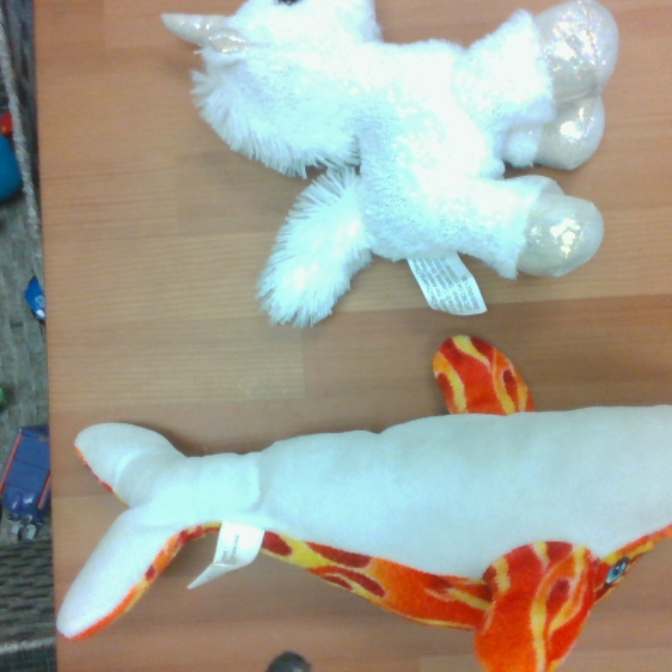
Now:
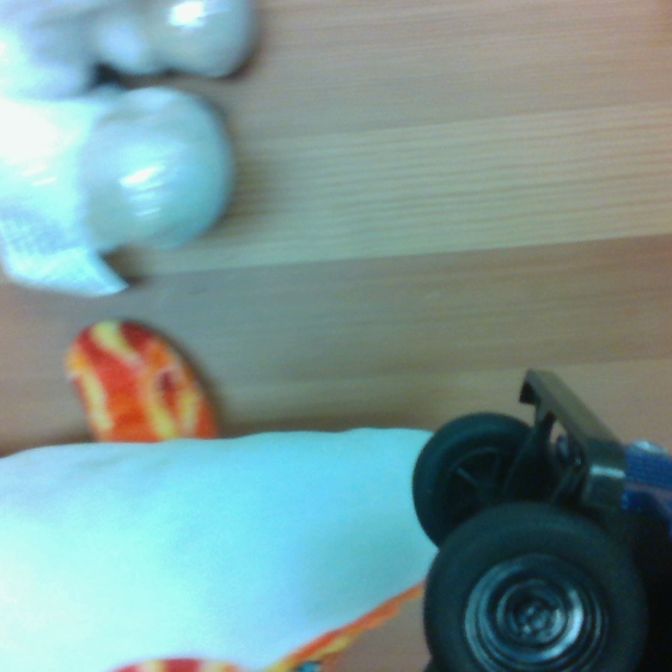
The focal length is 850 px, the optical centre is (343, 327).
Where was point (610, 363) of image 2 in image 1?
out of view
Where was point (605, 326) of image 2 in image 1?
out of view
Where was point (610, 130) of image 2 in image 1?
out of view
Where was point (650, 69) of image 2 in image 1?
out of view
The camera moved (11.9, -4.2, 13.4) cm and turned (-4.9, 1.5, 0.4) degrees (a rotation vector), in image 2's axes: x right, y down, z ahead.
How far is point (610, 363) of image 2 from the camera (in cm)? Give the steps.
In image 1: out of view, so can't triangulate
Estimated depth ≈ 29.1 cm
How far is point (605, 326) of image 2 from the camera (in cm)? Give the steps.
In image 1: out of view, so can't triangulate
Estimated depth ≈ 29.0 cm
